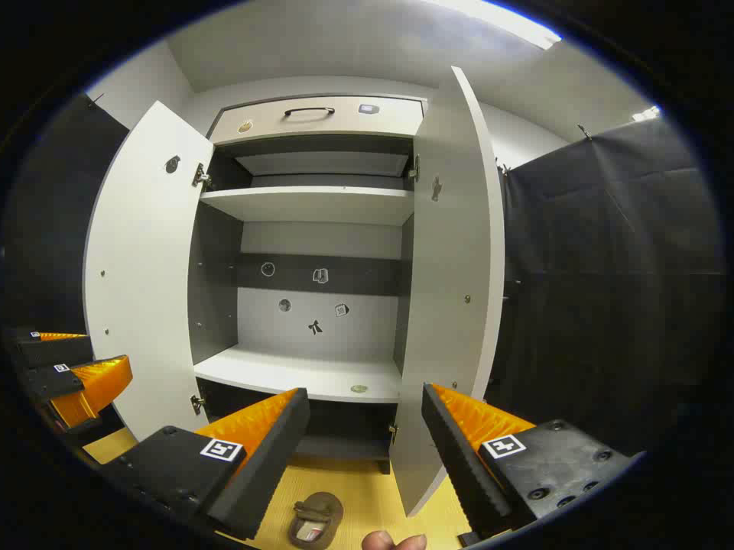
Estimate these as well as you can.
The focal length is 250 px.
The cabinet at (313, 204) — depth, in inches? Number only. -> 21.0
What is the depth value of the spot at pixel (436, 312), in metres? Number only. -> 0.306
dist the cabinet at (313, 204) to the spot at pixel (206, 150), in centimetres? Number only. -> 30.2
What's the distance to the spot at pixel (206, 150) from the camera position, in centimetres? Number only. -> 38.5
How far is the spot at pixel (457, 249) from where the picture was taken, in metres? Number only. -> 0.251
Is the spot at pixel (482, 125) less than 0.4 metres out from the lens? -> Yep
